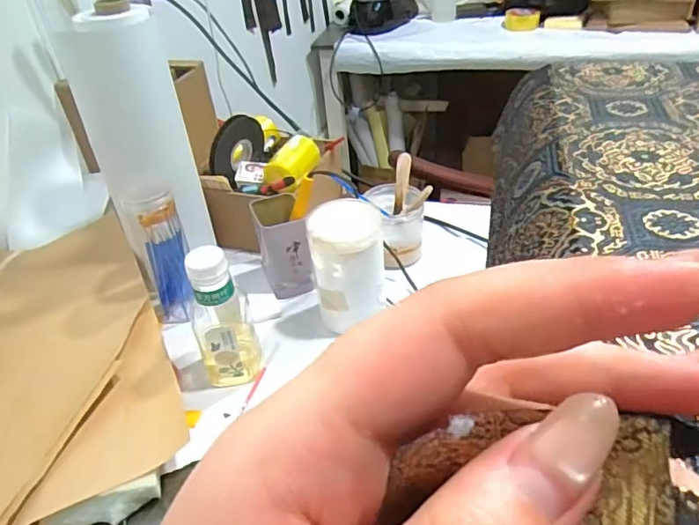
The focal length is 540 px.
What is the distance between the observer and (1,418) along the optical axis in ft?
1.96

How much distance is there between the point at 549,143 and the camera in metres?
0.23

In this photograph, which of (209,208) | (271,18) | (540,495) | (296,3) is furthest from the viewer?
(296,3)

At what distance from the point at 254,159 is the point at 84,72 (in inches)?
10.97

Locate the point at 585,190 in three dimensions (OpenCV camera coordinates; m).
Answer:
(0.087, -0.027, 0.200)

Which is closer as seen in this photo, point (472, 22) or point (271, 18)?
point (271, 18)

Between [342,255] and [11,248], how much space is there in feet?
1.54

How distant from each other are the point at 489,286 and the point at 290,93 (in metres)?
1.56

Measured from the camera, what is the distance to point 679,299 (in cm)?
8.8

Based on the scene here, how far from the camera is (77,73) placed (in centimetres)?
55.0

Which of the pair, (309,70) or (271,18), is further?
(309,70)

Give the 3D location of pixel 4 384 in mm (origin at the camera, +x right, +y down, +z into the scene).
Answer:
(-389, 138, 611)

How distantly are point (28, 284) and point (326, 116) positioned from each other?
1.24 metres

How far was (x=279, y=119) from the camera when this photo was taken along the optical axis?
92.1 centimetres

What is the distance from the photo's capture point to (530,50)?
60.32 inches

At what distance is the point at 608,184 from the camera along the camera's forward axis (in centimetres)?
20.2

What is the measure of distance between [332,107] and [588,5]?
31.37 inches

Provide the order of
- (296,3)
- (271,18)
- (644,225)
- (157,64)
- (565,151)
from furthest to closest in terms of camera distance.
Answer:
(296,3) → (271,18) → (157,64) → (565,151) → (644,225)

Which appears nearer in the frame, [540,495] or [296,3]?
[540,495]

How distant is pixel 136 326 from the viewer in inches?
24.91

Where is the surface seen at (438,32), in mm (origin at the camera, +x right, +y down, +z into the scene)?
(273, -704, 1655)

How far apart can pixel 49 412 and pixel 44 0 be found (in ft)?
1.77

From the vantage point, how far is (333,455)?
0.303ft
